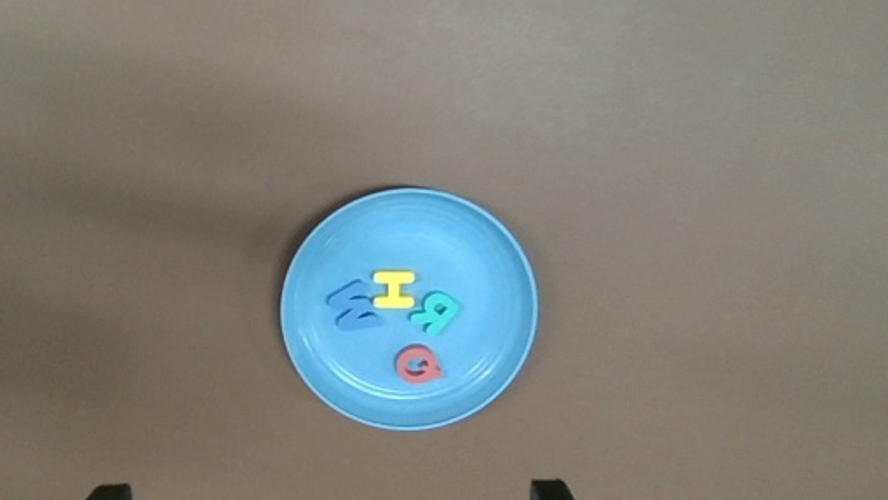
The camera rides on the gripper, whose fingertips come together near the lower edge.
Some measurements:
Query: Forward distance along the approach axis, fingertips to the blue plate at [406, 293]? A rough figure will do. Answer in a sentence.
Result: Only counting the approach direction, the blue plate at [406, 293] is forward of the fingertip plane by 0.37 metres.
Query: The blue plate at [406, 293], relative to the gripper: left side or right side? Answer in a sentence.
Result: The lateral correction needed for the blue plate at [406, 293] is to the right.
